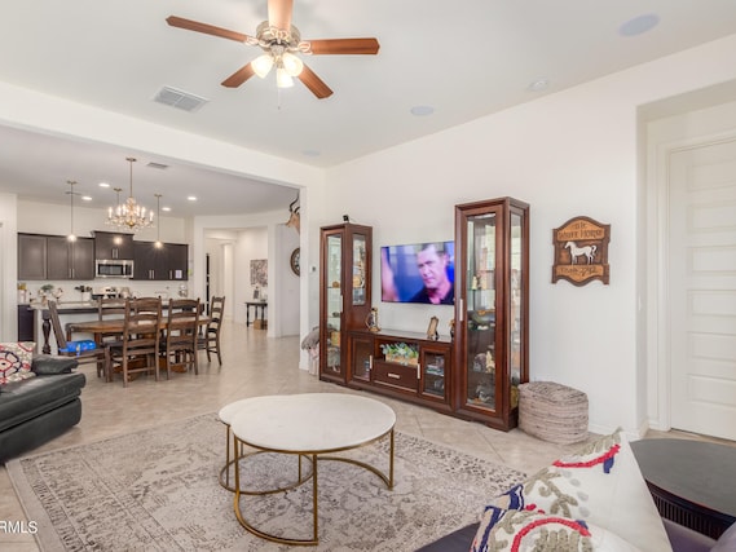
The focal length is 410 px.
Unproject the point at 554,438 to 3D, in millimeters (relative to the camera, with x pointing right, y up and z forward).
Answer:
(1473, -1291, 3277)

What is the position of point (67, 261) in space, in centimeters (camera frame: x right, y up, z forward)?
(-604, 29, 815)

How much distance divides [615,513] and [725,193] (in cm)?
356

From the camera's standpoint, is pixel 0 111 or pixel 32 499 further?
pixel 0 111

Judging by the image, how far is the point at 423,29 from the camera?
270 centimetres

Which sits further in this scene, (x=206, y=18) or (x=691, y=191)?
(x=691, y=191)

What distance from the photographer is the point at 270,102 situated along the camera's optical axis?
12.3 feet

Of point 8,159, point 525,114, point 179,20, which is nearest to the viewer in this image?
point 179,20

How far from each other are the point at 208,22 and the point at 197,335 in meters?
4.21

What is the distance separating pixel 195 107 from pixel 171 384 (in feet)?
10.7

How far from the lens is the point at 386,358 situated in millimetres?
4583

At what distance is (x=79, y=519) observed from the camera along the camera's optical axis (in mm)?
2182

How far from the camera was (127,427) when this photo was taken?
11.6 feet

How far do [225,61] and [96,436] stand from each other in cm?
317

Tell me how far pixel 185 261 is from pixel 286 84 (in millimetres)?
8434

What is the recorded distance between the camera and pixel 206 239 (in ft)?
37.1

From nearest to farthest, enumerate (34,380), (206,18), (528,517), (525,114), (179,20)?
(528,517), (179,20), (206,18), (34,380), (525,114)

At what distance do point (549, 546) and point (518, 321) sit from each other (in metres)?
3.14

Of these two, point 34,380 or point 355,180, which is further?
point 355,180

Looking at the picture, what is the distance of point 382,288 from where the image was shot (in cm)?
504

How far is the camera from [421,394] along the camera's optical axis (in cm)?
416

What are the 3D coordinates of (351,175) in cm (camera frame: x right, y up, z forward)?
(-23, 137, 557)

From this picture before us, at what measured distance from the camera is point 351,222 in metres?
5.34
